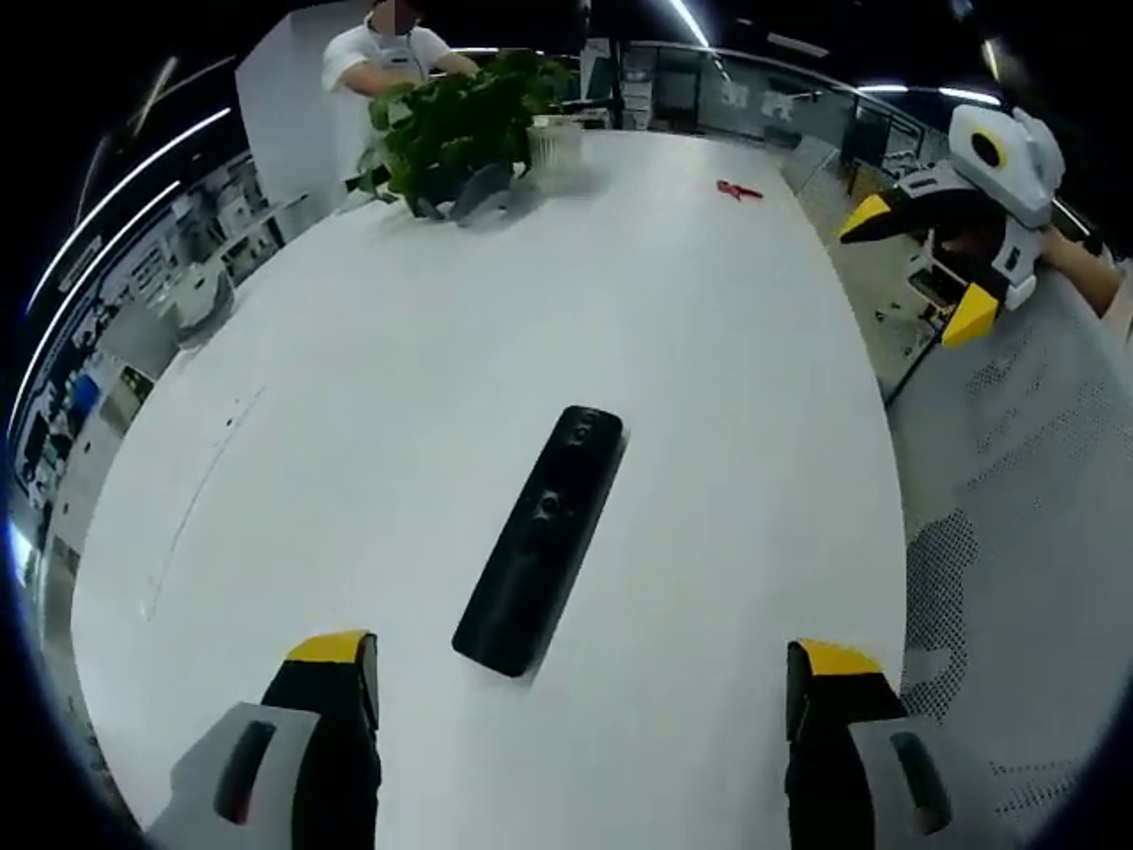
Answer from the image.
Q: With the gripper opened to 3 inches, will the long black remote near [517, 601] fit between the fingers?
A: yes
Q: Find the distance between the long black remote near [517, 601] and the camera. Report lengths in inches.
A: 6.3
